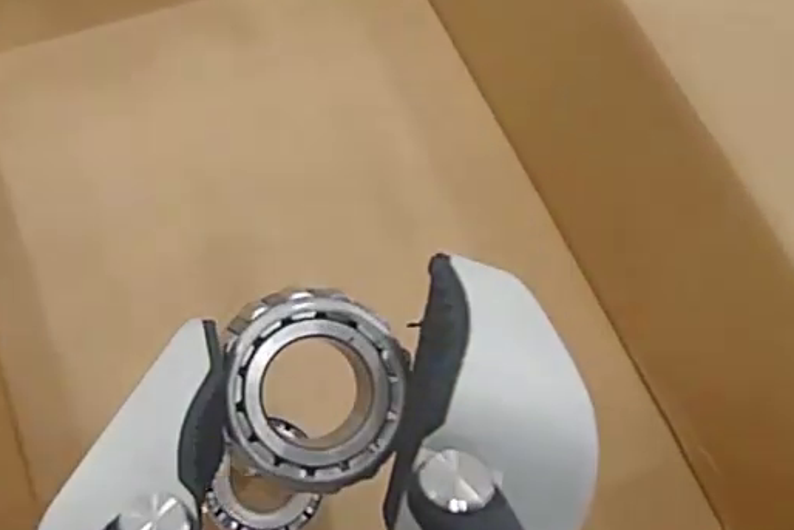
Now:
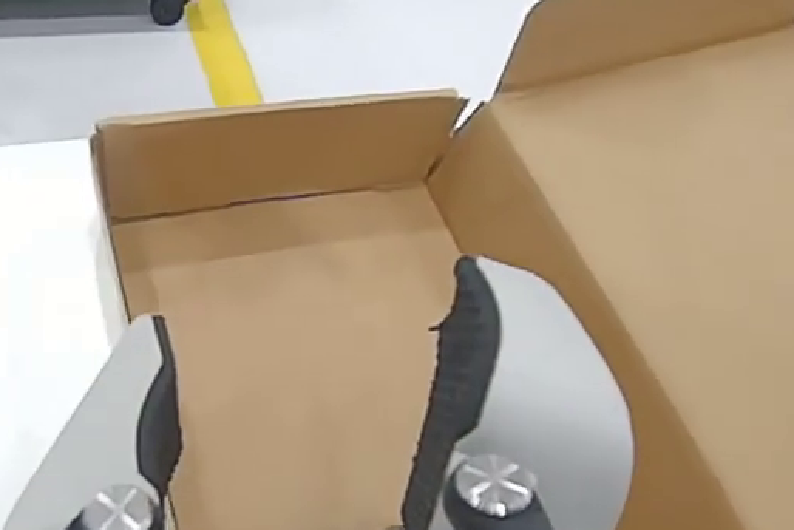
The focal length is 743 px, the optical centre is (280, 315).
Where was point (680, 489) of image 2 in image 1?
[742, 298]
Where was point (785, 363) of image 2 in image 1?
out of view
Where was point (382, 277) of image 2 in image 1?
[304, 33]
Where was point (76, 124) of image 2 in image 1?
out of view
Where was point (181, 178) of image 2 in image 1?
out of view
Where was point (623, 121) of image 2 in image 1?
out of view
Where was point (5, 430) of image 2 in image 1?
out of view
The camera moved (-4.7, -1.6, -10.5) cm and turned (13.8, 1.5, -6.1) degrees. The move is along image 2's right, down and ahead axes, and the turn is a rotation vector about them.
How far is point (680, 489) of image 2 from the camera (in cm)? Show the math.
Same point in image 1: (742, 298)
Lens distortion: too large to triangulate
Estimated depth ≈ 30.8 cm
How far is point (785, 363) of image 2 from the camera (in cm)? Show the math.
Same point in image 1: out of view, so can't triangulate
Estimated depth ≈ 31.8 cm
